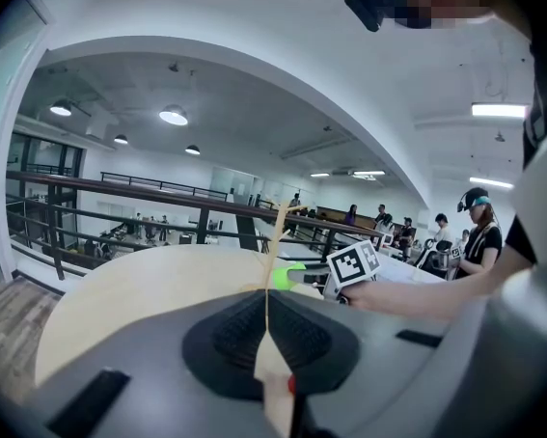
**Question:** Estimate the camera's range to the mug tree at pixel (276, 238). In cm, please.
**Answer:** 42.6

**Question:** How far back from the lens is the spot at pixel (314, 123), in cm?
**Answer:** 356.6

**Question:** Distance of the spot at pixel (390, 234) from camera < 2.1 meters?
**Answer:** No.

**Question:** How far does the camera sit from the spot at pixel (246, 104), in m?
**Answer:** 3.206

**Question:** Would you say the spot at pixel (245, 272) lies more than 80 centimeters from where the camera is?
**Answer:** No.

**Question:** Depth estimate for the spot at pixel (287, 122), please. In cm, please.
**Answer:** 377.5

